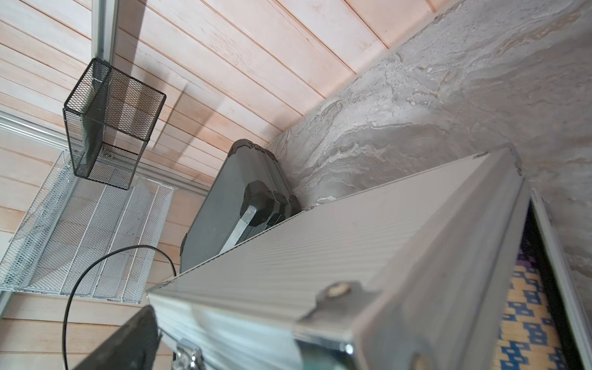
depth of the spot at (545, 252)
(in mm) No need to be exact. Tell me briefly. 174 mm from the camera.
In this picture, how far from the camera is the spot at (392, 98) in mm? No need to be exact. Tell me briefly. Somewhere near 346 mm.
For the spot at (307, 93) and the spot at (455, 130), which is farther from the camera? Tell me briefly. My answer is the spot at (307, 93).
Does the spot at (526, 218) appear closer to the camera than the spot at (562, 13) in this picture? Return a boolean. True
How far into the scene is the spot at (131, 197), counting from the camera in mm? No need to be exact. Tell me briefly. That's 708 mm.
